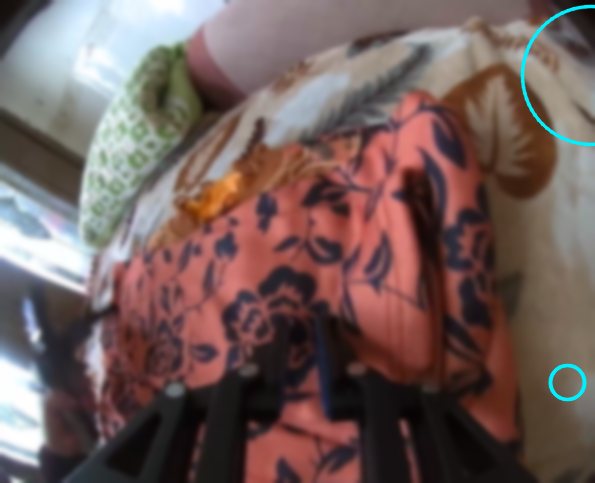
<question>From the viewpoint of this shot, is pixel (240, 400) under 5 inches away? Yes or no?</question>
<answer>Yes</answer>
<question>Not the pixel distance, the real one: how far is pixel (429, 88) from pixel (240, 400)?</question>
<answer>10 inches</answer>
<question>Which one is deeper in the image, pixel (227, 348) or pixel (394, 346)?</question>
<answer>Pixel (227, 348)</answer>
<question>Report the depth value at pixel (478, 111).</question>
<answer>5 inches</answer>
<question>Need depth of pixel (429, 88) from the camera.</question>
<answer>6 inches</answer>
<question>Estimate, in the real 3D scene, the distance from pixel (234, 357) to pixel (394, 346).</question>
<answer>4 inches</answer>
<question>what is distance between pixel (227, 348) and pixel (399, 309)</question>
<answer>4 inches</answer>
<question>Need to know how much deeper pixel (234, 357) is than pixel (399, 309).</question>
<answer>2 inches</answer>
